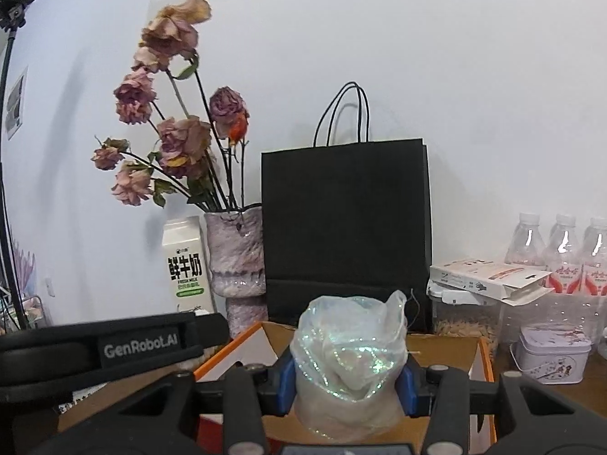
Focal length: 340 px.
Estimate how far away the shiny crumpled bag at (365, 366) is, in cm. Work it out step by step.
Physical size ≈ 3.7 cm
Opposite edges: (295, 371), (404, 364)
Size in pixels = √((404 − 295)² + (371 − 364)²) = 109 px
Distance = focal length × physical size ÷ size in pixels = 340 × 3.7 ÷ 109 = 11.5 cm
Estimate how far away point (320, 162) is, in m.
0.455
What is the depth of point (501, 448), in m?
0.053
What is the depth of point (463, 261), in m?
0.496
